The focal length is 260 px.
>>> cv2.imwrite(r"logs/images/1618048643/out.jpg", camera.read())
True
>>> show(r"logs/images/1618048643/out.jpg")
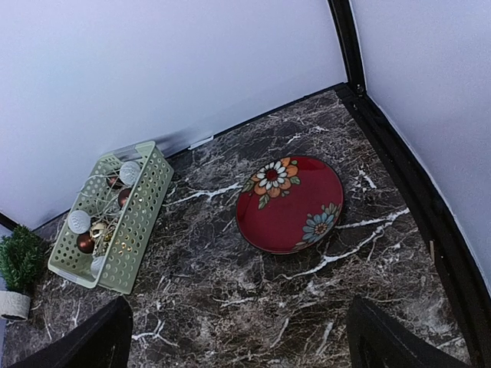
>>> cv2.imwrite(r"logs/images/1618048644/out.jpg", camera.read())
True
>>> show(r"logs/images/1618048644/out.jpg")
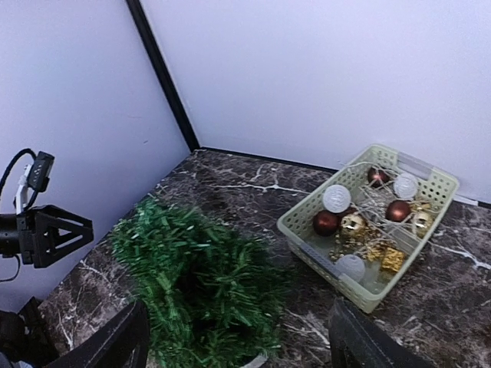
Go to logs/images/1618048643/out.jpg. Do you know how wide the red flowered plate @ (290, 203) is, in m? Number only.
0.156
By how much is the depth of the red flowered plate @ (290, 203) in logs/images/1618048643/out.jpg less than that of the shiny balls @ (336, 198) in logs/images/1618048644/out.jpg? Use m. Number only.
0.058
